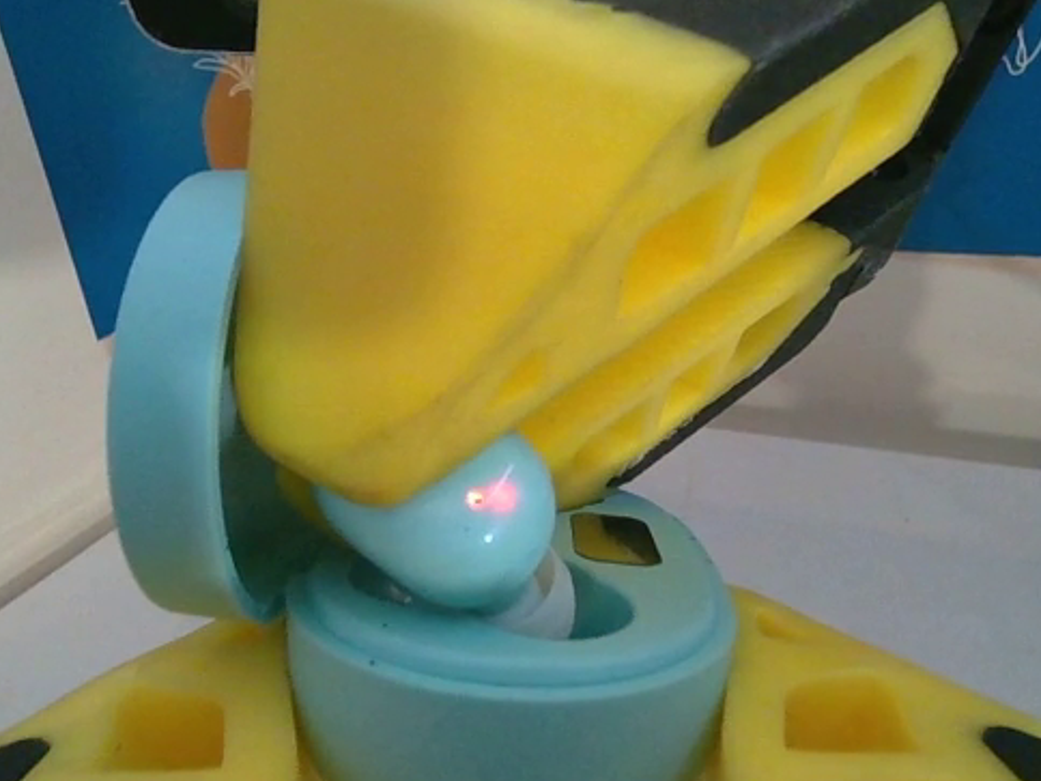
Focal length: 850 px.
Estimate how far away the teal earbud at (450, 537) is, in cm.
6.1
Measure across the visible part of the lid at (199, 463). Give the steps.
Real size: about 3.1 cm
Edges: (156, 212), (226, 617)
Size in pixels = sqrt((226 - 156)^2 + (617 - 212)^2) = 411 px
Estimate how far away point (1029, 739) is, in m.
0.06
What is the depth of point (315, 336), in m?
0.06
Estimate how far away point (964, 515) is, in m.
0.52
